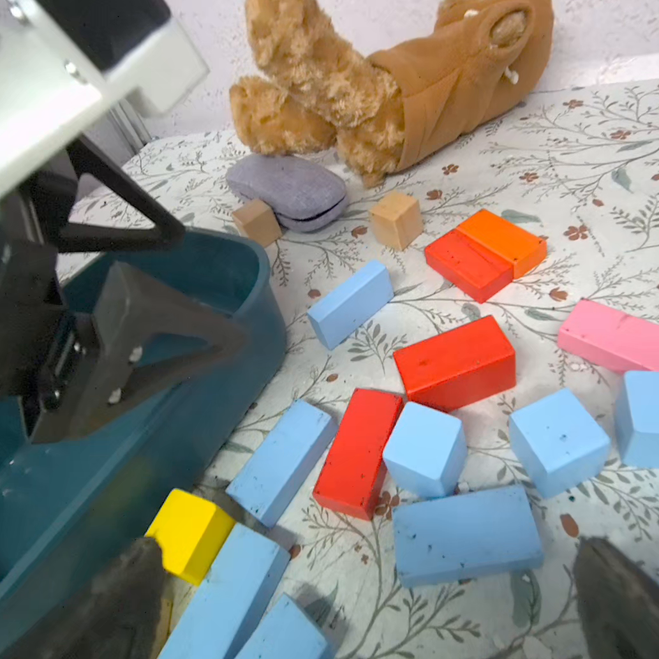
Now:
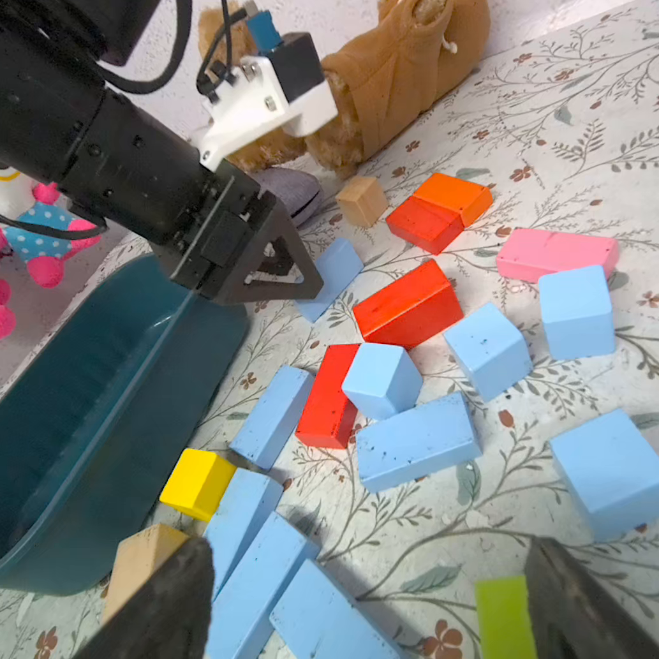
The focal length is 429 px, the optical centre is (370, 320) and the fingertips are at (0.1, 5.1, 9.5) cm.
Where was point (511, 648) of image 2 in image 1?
out of view
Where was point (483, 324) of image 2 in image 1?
[559, 413]
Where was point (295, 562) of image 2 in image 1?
out of view
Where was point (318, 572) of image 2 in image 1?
out of view
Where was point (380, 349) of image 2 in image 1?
[432, 417]
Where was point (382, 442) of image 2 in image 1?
[427, 531]
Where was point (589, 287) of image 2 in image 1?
out of view
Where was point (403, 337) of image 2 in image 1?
[450, 399]
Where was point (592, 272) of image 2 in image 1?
out of view
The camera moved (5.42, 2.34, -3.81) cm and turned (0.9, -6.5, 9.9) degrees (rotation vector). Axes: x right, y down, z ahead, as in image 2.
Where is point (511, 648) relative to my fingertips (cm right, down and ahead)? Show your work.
In image 1: out of view, so can't triangulate
Depth by eye ≈ 13.5 cm
Right of the camera ≈ 4.4 cm
Down from the camera ≈ 9.7 cm
Offset = (right, down, depth) − fingertips = (4.4, 9.7, 13.5) − (0.1, 5.1, 9.5) = (4.3, 4.6, 4.0) cm
Between the fingers? no
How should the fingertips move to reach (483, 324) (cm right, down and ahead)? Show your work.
In image 1: (559, 413)
Lens distortion: small
Without the rotation = (559, 413) rotated by (-0.9, 6.5, -9.9) degrees = (636, 386)
Parallax in x = 636 − 483 = 153 px
Pixels from centre = 636 − 370 = 266 px
Depth = (focal length × move right − pixels from centre × move ahead) ÷ parallax = (429 × 5.42 − 266 × (-3.81)) ÷ 153 = (2325.18 − (-1013.46)) ÷ 153 = 3338.64 ÷ 153 = 21.8 cm
Right of the camera = (x − centre x) × depth ÷ focal length = (483 − 370) × 21.8 ÷ 429 = 5.7 cm
Down from the camera = (y − centre y) × depth ÷ focal length = (324 − 320) × 21.8 ÷ 429 = 0.2 cm
Offset = (right, down, depth) − fingertips = (5.7, 0.2, 21.8) − (0.1, 5.1, 9.5) = (5.6, -4.9, 12.3) cm
Between the fingers? no
